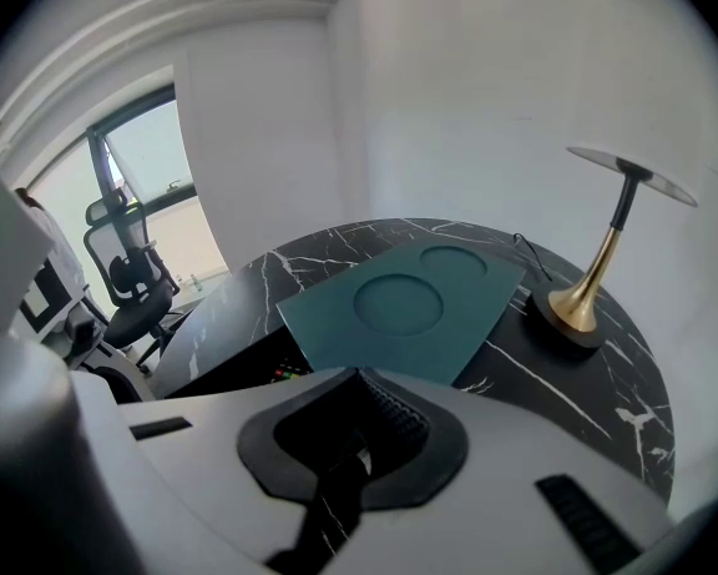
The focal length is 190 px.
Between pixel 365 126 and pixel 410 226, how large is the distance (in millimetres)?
750

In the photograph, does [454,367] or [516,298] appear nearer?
[454,367]

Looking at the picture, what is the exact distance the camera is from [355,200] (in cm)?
121.5

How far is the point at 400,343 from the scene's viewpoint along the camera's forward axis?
0.132m

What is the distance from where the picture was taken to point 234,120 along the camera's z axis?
0.829m

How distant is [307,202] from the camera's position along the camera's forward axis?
53.09 inches

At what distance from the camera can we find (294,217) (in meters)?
1.374

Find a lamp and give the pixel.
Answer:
(600, 272)

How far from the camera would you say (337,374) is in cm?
9.8

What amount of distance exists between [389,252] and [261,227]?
1393mm

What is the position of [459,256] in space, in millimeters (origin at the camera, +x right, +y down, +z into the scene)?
(126, -38, 217)

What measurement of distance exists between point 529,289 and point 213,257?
7.196ft

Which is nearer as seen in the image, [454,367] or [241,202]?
[454,367]

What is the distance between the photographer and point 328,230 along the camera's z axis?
50.2 centimetres

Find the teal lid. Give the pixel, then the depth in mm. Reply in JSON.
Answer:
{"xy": [406, 309], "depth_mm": 159}

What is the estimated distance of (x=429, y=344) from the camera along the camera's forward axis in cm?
12.8

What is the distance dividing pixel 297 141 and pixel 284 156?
137mm

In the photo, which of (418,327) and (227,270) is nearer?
(418,327)

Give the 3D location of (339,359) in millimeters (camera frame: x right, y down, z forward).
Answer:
(-13, 50, 125)
